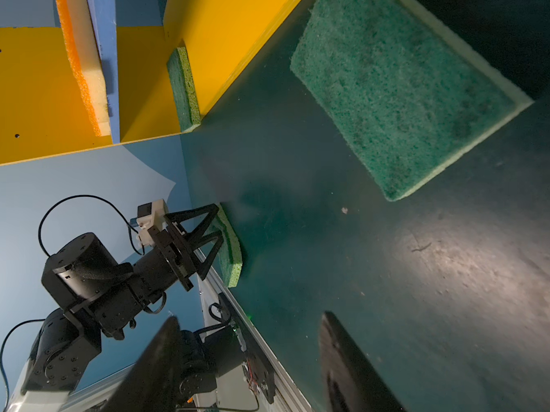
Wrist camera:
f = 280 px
**Would you say the end effector should go up or down, in its camera view, to point directly at the green sponge at (412, 96)?**
up

**How far must the jaws travel forward to reach the level of the green sponge at (412, 96)?**
2.8 in

**Which way, and how far, should the hand shift sideways to be centered on the green sponge at (412, 96)?**
3.2 in to the right

